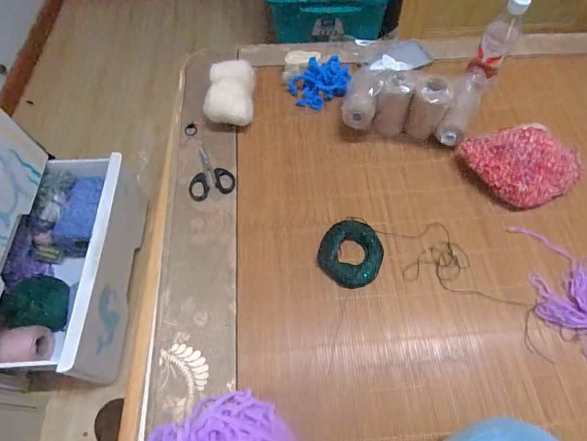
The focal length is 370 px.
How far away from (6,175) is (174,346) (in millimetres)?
725

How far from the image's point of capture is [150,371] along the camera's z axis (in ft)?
1.70

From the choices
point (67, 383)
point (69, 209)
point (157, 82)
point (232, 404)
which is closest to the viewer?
point (232, 404)

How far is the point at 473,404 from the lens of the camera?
47.2 cm

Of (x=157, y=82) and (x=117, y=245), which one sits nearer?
(x=117, y=245)

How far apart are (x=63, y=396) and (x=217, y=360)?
2.305 ft

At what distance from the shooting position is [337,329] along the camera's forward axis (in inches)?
20.94

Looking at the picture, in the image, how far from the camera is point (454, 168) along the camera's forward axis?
2.129ft

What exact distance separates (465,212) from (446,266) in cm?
10.6

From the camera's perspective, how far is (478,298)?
539 millimetres

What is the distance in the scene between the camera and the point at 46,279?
1.00 meters

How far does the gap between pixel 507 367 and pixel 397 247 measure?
22.0cm

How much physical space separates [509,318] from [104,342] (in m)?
0.88

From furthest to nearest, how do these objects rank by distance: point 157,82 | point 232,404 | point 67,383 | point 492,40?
point 157,82
point 67,383
point 492,40
point 232,404

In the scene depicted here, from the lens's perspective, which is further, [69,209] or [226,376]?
[69,209]

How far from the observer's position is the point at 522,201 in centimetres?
58.4

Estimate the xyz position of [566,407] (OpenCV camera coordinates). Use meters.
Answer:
(0.357, 0.243, 0.469)

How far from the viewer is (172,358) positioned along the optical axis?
0.53m

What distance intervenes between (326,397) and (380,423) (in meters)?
0.07

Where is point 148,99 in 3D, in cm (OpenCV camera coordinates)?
(-58.8, -49.2, 155.1)

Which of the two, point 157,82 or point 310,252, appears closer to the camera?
point 310,252

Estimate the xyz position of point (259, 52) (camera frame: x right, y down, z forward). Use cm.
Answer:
(-7.8, -38.8, 87.2)

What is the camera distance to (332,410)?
1.575ft
